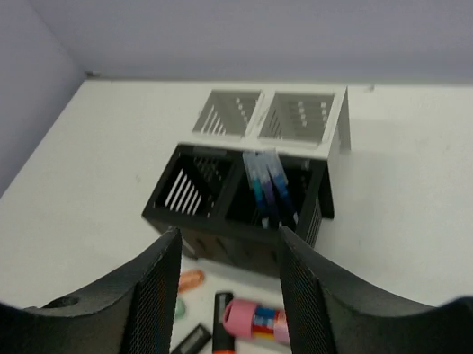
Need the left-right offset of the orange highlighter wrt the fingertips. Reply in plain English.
Something like 11 mm to the left.

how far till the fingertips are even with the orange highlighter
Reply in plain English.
Approximately 41 mm.

